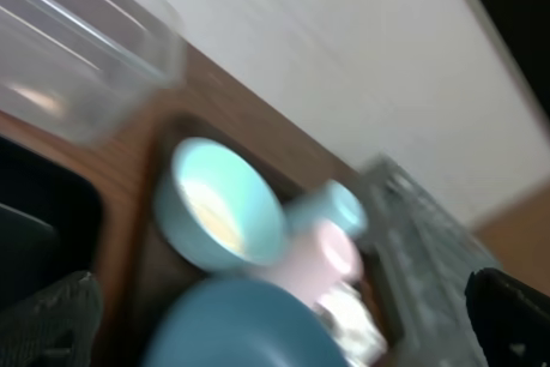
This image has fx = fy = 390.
Does the bowl near 219,216 measure less than 54 mm from side to side? Answer: no
What depth does the camera see the bowl near 219,216 at? Answer: 376 mm
